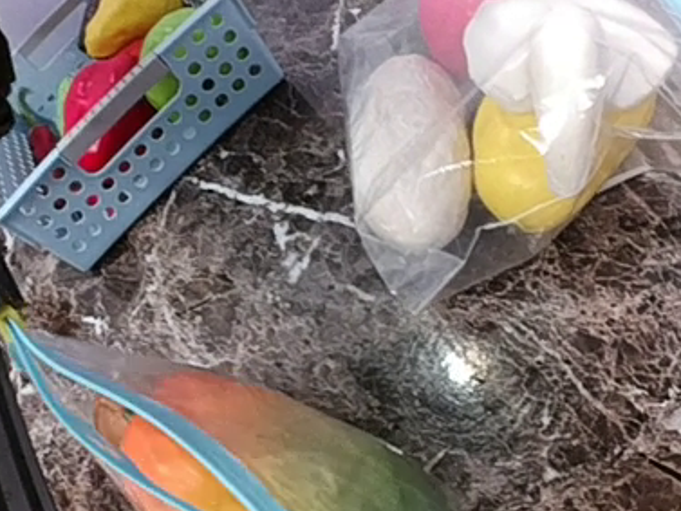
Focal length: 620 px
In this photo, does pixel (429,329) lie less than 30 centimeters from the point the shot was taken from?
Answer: yes
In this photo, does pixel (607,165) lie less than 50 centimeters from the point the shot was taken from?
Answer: yes
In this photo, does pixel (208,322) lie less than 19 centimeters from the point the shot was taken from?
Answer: no
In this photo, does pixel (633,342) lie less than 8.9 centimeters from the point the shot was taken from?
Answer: no
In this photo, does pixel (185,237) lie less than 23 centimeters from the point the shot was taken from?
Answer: no
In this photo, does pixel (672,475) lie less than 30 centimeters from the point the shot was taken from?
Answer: yes
